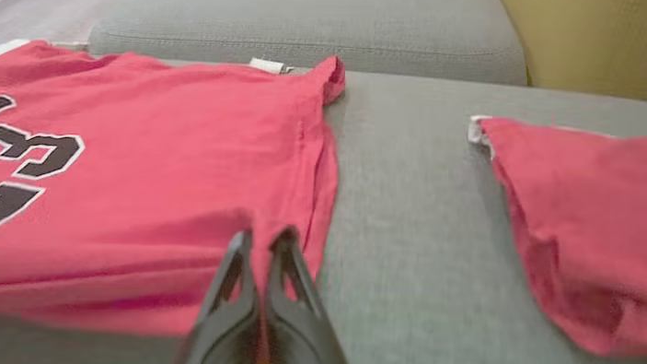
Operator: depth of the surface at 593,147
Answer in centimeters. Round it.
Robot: approximately 23 cm
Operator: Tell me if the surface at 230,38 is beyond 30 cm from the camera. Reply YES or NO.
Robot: YES
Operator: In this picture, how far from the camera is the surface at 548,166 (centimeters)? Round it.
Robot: approximately 22 cm
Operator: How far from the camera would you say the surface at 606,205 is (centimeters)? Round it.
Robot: approximately 20 cm
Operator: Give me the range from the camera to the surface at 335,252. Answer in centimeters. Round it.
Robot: approximately 21 cm
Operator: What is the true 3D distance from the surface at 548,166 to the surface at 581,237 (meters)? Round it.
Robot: approximately 0.04 m
